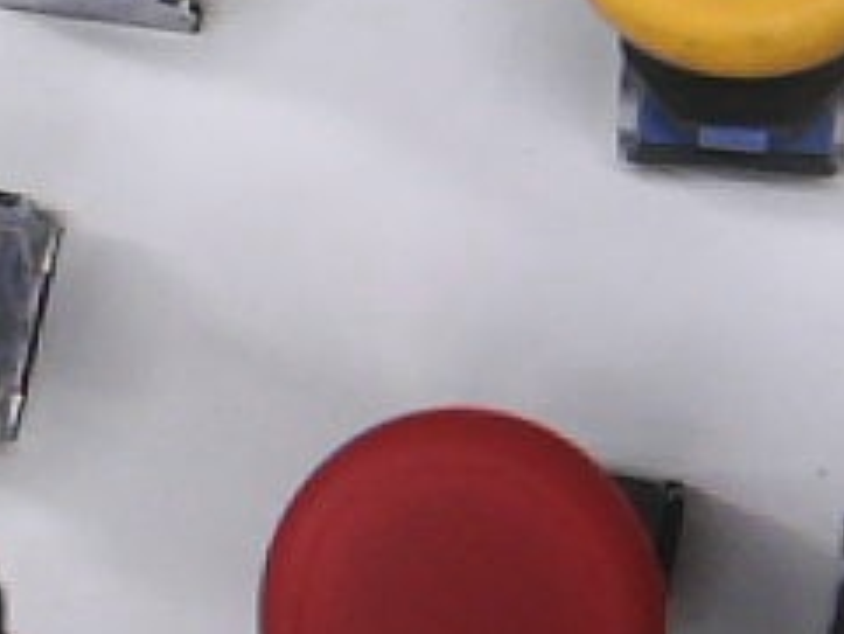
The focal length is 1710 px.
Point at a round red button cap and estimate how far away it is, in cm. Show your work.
Location: (460, 583)
Edge pixels: (264, 619), (663, 619)
Span in the image = 663 - 264 = 399 px
Actual span ≈ 3.7 cm
Depth = focal length × actual span / span in the image = 1710 × 3.7 / 399 = 15.9 cm
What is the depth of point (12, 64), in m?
0.25
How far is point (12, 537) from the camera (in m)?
0.25
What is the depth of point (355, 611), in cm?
16.0
